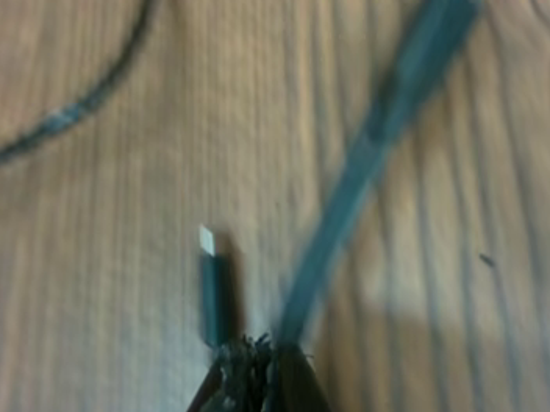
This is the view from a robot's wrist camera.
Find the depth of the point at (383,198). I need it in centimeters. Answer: Approx. 13.0 centimeters.
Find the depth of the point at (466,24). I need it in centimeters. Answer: Approx. 13.3 centimeters.
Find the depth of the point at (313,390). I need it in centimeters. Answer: Approx. 7.4 centimeters.
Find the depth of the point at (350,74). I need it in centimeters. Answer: Approx. 14.0 centimeters.
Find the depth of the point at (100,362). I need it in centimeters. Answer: Approx. 14.5 centimeters.
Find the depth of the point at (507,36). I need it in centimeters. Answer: Approx. 12.9 centimeters.
